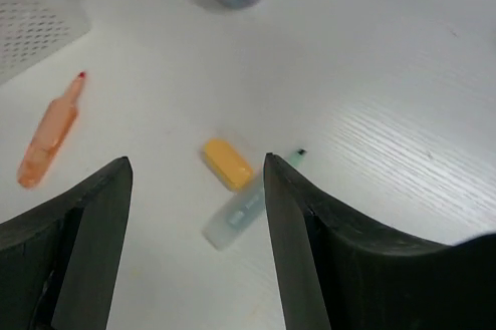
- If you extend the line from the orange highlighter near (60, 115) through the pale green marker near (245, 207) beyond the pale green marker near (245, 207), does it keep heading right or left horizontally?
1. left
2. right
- 2
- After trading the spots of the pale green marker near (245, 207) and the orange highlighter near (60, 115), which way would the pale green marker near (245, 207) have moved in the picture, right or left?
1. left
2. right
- 1
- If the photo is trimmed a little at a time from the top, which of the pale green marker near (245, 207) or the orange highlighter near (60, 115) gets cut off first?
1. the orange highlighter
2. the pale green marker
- 1
